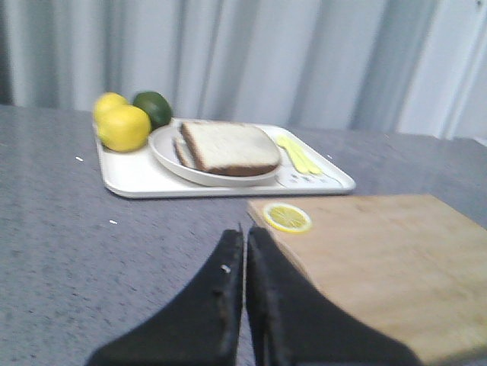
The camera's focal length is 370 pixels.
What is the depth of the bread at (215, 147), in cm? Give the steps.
True span: about 15.9 cm
Opposite edges: (175, 145), (279, 152)
Span in the image = sqrt((279 - 175)^2 + (152 - 145)^2) = 104 px
Depth = focal length * true span / span in the image = 370 * 15.9 / 104 = 56.6 cm
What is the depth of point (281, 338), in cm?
6.2
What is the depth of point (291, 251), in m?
0.386
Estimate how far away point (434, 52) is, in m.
0.940
